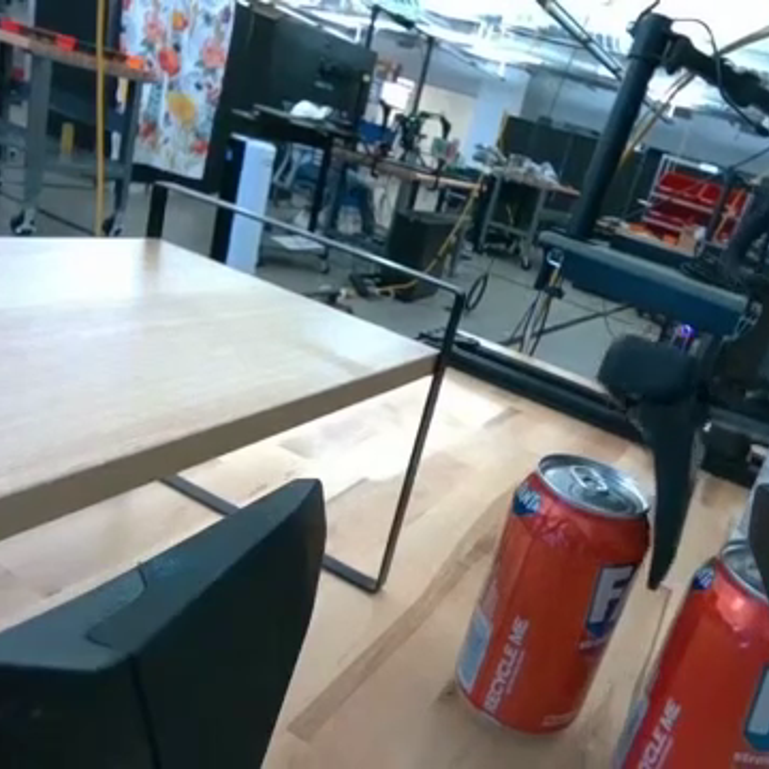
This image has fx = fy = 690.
(1) Is the canned beverage at (x=573, y=535)'s width under 10 centimetres?
Solution: yes
(2) Depth reading at the red can at (x=725, y=712)? No need to be exact. Don't use digits.
Solution: twenty-seven centimetres
(3) What is the true length of the canned beverage at (x=573, y=535), not its size in pixels? No need to be exact. Don't use digits.
Solution: thirteen centimetres
(4) I'd like the distance from the camera to the canned beverage at (x=573, y=535). No need to be exact. Don't use digits.
Solution: twenty-nine centimetres
